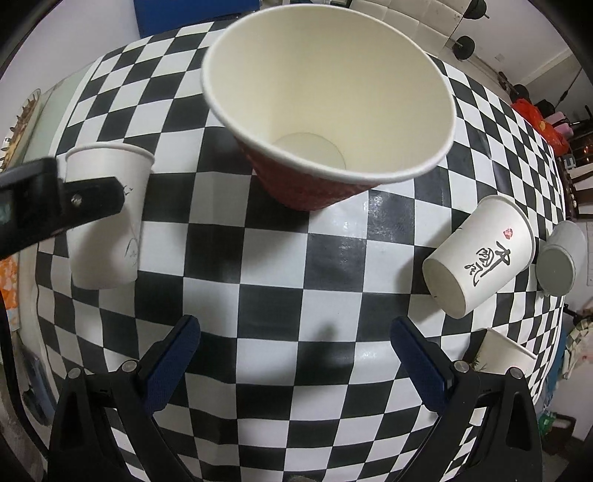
Operator: How much distance separates the camera from the red ribbed cup near (326,111) in millimetres? No need to be exact. Don't use digits.
Robot: one hundred twenty-eight millimetres
Operator: Report the depth value at the white calligraphy cup near (478,256). Measure in millimetres. No need to be exact. Don't use digits.
Robot: one hundred fifteen millimetres
Operator: When you look at this picture and think about how far things are from the camera, which would you say is nearer, pixel (413,376) or pixel (438,326)?
Robot: pixel (413,376)
Operator: The red ribbed cup near (326,111) from the white calligraphy cup near (478,256), distance in millimetres? No need to be exact. Don't use digits.
Robot: one hundred thirty-nine millimetres
Operator: Which is the far one, pixel (148,322) or pixel (385,87)?
Robot: pixel (148,322)
Operator: Quick one: depth of pixel (128,299) in millimetres? No need to be exact. Don't use digits.
Robot: one hundred forty-five millimetres
Operator: What is the distance between the camera and pixel (205,432) in millimetres? No need to be exact. Don't use digits.
Robot: one hundred forty-five millimetres
Operator: From this vantage point, how far off is pixel (323,389) in millimetres? No need to be exact. Don't use digits.
Robot: one hundred fifty-five millimetres
